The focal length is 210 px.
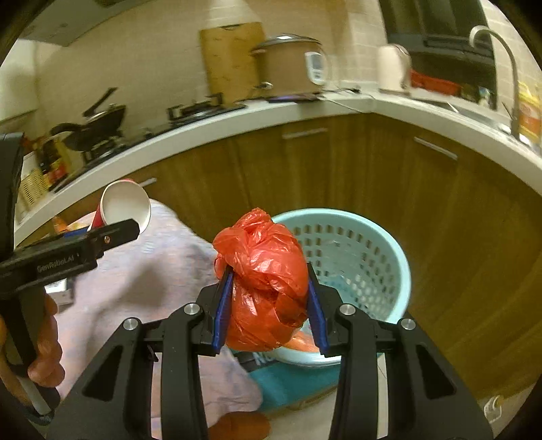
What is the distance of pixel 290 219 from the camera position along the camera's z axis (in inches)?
14.92

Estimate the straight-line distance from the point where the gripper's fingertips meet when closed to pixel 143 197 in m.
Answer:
0.135

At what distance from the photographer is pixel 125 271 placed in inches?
9.78

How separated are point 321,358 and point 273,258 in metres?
0.150

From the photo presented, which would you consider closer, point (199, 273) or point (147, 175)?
point (199, 273)

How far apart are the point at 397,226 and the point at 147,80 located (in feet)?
4.157

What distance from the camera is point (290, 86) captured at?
60.3 centimetres

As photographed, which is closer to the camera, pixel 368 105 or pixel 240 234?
pixel 240 234

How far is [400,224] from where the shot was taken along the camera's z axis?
619 millimetres

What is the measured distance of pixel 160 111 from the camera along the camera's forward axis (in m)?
0.831

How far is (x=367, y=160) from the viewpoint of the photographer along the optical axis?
675 millimetres

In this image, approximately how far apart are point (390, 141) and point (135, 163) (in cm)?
72.9

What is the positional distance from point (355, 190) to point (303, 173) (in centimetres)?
24.8

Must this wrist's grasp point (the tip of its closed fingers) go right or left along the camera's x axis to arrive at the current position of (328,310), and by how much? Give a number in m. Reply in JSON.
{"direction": "right", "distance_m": 0.022}

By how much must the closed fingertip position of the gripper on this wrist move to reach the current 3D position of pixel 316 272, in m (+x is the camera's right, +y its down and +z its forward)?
(0.102, 0.079, 0.317)

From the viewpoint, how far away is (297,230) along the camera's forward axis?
0.392 m

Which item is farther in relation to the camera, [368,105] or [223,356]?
[368,105]

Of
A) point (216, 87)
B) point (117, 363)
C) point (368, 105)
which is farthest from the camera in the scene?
point (216, 87)

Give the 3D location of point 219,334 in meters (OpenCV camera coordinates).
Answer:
(-0.019, 0.042, 0.067)

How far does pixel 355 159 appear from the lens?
660 mm

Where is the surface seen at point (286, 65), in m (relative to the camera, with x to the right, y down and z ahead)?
(0.055, -0.517, 0.556)

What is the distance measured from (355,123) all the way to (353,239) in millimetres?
430

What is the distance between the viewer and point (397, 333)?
0.195 feet

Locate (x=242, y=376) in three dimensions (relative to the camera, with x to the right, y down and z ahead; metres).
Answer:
(-0.038, 0.214, 0.226)

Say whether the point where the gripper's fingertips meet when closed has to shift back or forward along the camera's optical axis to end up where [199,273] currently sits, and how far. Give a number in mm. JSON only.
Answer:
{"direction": "forward", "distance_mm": 155}

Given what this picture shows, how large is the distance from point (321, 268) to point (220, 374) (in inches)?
11.94

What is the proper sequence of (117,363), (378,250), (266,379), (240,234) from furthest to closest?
1. (266,379)
2. (378,250)
3. (240,234)
4. (117,363)
